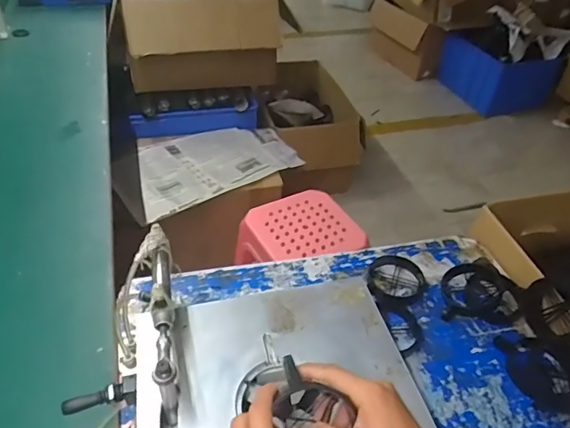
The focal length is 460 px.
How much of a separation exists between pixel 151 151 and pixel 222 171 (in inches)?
12.17

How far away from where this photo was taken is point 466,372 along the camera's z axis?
0.701m

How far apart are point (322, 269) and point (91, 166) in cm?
58.1

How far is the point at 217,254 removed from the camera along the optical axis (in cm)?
173.1

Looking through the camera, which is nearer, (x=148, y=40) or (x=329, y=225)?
(x=329, y=225)

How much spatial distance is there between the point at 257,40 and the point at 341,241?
84.3 cm

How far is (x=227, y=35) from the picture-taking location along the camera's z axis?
64.73 inches

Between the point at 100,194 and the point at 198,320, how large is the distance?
0.513m

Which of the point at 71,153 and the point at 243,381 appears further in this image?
the point at 71,153

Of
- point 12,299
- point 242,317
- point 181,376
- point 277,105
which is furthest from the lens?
point 277,105

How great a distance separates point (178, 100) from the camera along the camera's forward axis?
181.3 centimetres

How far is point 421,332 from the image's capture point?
74.9cm

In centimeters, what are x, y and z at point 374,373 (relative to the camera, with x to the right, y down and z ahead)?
(10.3, 18.4, 52.5)

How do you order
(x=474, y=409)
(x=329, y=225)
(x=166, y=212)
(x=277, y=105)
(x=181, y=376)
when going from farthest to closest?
1. (x=277, y=105)
2. (x=166, y=212)
3. (x=329, y=225)
4. (x=474, y=409)
5. (x=181, y=376)

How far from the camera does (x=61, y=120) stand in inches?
47.79

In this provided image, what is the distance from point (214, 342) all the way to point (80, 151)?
75.3 centimetres

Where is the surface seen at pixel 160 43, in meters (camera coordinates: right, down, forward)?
(-0.432, -0.590, 1.596)

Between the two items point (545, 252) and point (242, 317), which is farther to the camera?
point (545, 252)

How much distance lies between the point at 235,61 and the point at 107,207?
1042 millimetres

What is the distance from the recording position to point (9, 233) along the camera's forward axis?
842mm

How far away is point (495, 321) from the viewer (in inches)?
30.37

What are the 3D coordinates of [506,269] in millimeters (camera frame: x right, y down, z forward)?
(444, 111, 902)

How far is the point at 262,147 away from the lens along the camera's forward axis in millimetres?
1739
